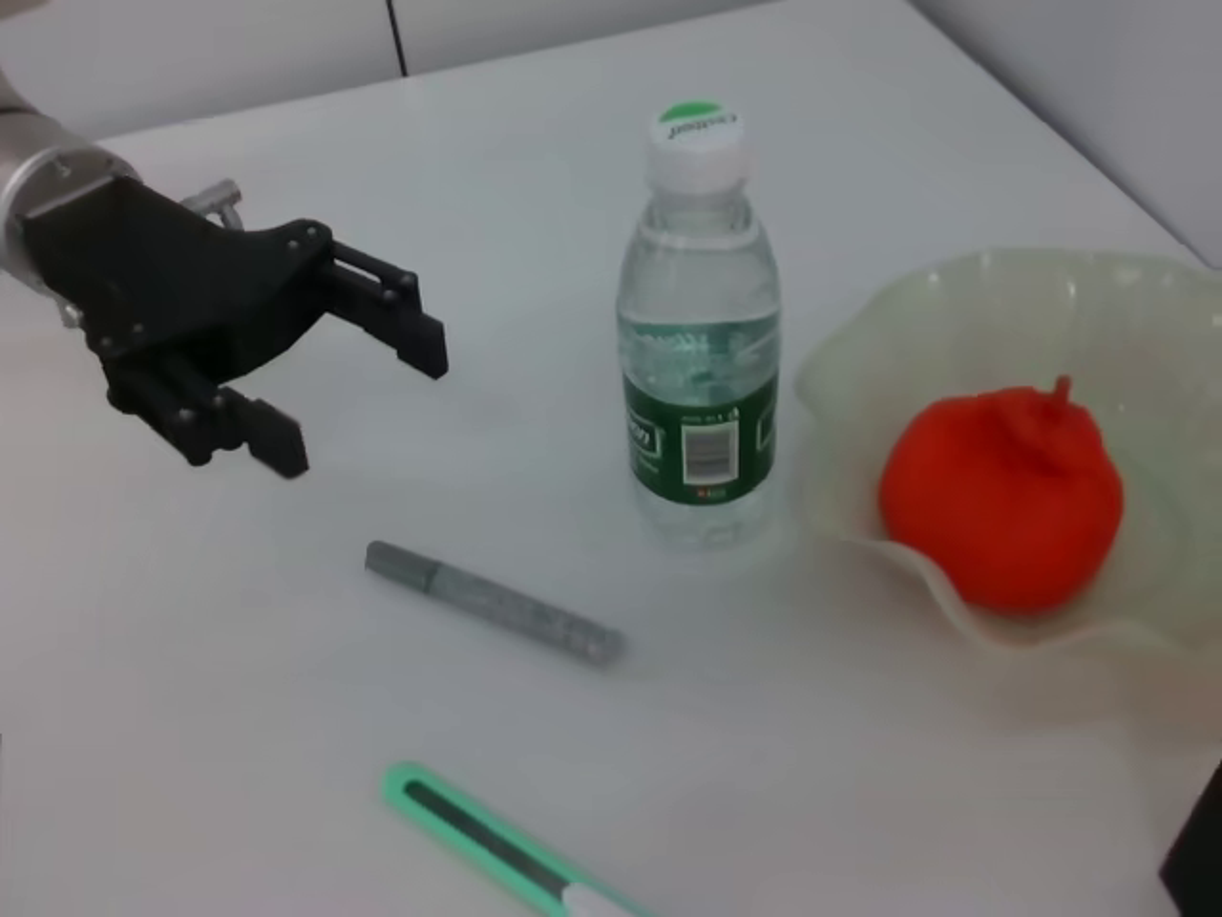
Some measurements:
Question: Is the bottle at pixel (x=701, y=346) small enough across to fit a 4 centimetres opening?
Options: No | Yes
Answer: No

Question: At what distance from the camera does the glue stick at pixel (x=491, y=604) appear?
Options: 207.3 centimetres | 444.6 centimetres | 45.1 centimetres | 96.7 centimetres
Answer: 45.1 centimetres

